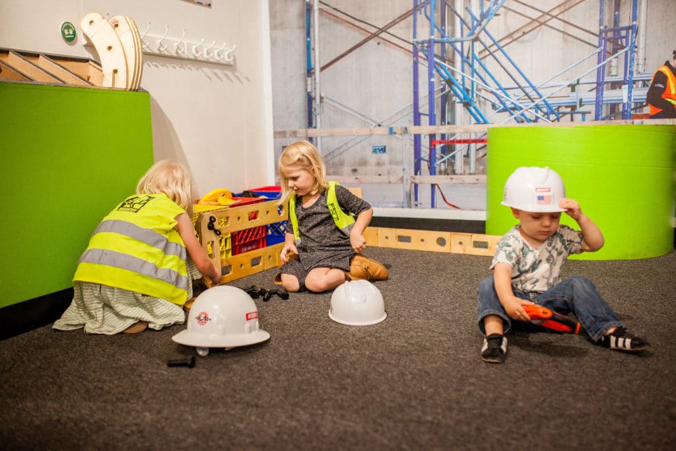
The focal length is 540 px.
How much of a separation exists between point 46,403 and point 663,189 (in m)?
3.52

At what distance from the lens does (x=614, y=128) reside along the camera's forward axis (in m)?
3.25

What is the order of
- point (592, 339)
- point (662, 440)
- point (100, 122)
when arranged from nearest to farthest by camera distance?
1. point (662, 440)
2. point (592, 339)
3. point (100, 122)

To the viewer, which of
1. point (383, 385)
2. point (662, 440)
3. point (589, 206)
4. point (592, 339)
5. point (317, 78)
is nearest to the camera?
point (662, 440)

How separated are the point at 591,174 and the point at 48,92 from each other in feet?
9.76

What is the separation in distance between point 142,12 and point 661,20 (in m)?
3.89

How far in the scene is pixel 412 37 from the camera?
525 cm

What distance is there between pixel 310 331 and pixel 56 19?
1.96 meters

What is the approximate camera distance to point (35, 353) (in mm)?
2039

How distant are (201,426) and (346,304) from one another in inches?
36.1

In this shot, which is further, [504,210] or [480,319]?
[504,210]

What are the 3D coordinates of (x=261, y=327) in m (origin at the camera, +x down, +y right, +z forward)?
(0.43, -0.32, 2.28)

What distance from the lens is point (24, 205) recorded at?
222 cm

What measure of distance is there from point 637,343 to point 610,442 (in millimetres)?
654

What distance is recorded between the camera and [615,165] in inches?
129

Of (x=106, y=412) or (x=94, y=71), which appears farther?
(x=94, y=71)

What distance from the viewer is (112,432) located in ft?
4.83

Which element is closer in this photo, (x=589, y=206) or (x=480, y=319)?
(x=480, y=319)

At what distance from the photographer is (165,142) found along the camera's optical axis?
330 centimetres

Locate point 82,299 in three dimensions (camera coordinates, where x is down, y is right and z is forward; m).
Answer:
(0.32, -1.11, 2.34)

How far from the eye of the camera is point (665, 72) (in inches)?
167

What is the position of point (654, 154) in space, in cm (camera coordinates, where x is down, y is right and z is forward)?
(-44, 195, 332)

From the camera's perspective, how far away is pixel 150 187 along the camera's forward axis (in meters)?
2.50
